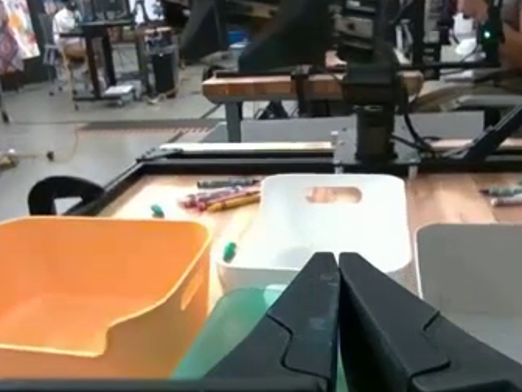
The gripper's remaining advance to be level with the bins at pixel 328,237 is 14.8 inches.
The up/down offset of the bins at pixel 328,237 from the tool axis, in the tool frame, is 6.6 inches down.
